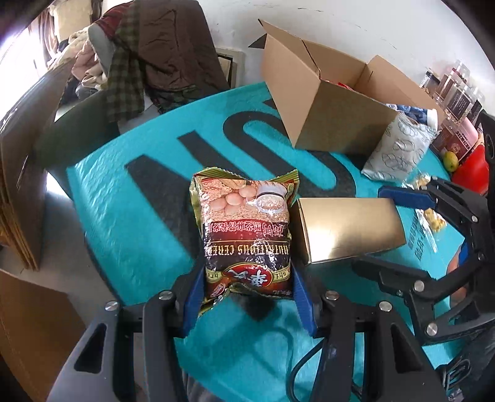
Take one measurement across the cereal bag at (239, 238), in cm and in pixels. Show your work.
True size ~ 5.0 cm
Endpoints: (203, 241), (291, 235)
Size in pixels = sqrt((291 - 203)**2 + (241 - 235)**2) = 88 px
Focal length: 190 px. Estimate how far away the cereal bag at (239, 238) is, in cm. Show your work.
Depth = focal length * true size / size in pixels = 190 * 5.0 / 88 = 10.8 cm
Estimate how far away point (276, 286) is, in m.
0.098
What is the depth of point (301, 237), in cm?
11.0
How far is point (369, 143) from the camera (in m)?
0.186
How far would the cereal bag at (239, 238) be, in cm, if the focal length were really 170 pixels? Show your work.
Depth = focal length * true size / size in pixels = 170 * 5.0 / 88 = 9.7 cm
